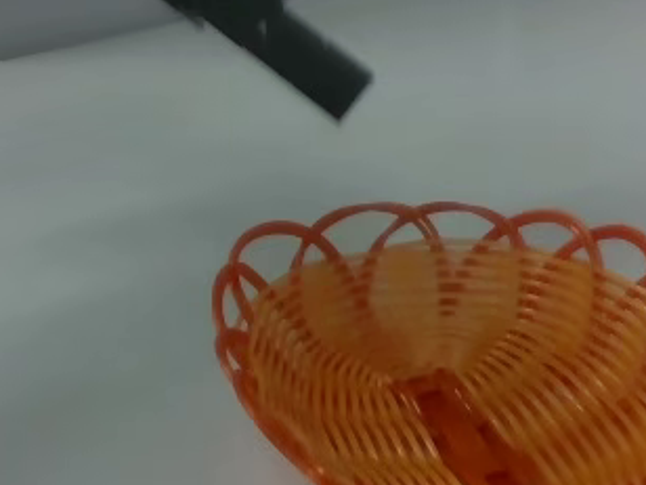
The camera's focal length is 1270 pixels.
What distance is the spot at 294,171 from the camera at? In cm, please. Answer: 55.6
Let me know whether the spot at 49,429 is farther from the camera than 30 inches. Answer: No
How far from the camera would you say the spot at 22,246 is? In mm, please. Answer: 513
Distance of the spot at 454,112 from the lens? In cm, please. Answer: 60.3
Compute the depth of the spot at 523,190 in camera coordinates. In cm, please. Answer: 50.4
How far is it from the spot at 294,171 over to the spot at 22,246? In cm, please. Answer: 12.2
